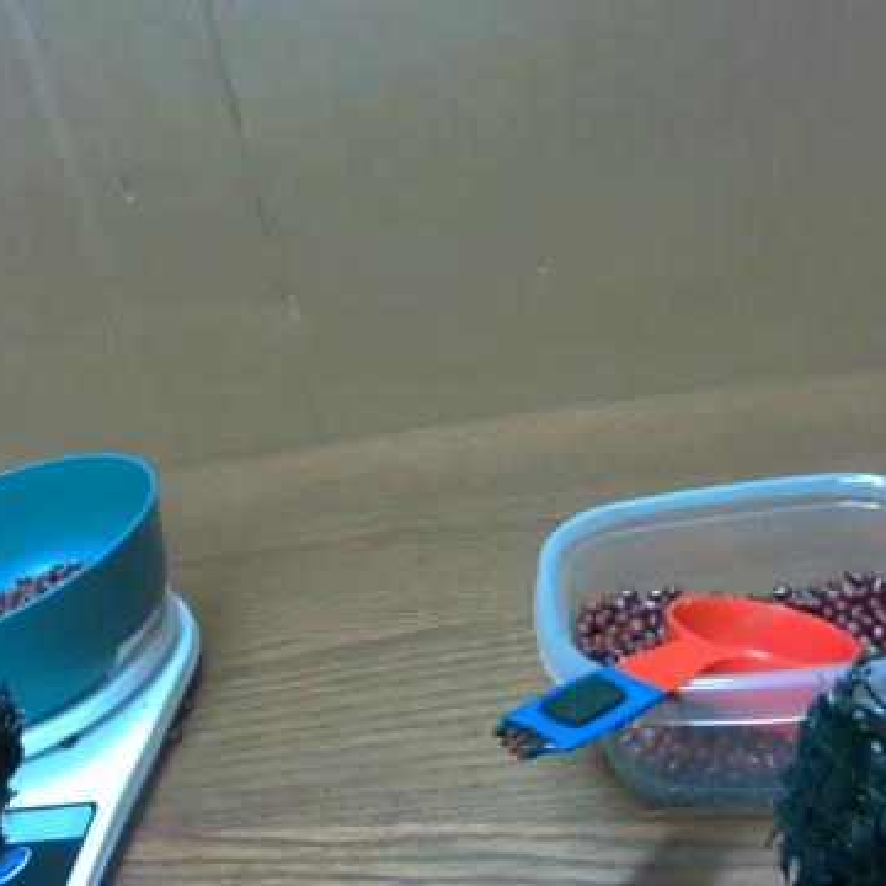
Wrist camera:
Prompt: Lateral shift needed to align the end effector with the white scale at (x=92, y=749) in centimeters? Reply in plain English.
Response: The horizontal offset in the image from the tool tip to the white scale at (x=92, y=749) is 14.1 cm to the left.

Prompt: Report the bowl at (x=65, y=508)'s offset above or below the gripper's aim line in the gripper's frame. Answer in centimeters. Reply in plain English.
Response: In the end effector's frame, the vertical correction needed to align with the bowl at (x=65, y=508) is 14.8 cm down.

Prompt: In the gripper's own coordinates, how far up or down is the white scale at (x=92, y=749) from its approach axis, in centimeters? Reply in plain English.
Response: The gripper's vertical error to the white scale at (x=92, y=749), expressed in its own frame, is 19.6 cm down.

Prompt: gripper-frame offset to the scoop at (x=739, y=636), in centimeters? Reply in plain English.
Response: The TCP reaches the scoop at (x=739, y=636) after a tool-frame translation of 11.5 cm to the right, 10.9 cm down and 15.7 cm forward.

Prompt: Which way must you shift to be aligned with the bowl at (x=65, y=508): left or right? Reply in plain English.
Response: Aligning the TCP with the bowl at (x=65, y=508) requires a shift to the left.

